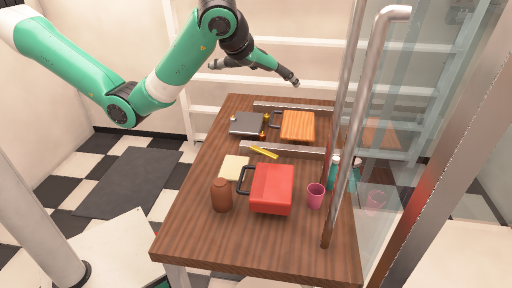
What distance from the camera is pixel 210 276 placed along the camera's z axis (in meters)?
1.576

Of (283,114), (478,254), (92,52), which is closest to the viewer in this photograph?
(283,114)

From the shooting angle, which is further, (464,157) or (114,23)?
(114,23)

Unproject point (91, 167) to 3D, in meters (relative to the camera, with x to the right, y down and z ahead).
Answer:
(-1.348, 0.193, 2.288)

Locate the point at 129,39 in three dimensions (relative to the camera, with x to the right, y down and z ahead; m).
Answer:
(-0.937, -0.774, 2.068)

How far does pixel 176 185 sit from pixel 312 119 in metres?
1.312

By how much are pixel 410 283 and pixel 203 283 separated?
3.595 feet

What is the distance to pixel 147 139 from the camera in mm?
2593

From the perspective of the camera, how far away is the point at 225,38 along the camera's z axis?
1.771 ft

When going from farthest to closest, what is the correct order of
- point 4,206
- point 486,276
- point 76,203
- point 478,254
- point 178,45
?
1. point 76,203
2. point 478,254
3. point 486,276
4. point 4,206
5. point 178,45

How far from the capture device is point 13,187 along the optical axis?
2.914 feet

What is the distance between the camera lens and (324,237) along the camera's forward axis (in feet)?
2.546

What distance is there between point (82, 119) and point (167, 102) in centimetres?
230.0

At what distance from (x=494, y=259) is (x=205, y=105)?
7.004ft

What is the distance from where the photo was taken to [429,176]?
387mm

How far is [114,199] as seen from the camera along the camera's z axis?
6.571 ft

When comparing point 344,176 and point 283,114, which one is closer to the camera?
point 344,176

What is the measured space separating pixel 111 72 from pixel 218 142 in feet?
1.849

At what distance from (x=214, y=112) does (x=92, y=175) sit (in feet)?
3.613

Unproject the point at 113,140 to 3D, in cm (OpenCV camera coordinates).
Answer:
(-131.8, -3.2, 258.1)

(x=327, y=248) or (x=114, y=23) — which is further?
(x=114, y=23)

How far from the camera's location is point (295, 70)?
2.014 m

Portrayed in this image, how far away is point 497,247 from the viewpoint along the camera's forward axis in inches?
63.56
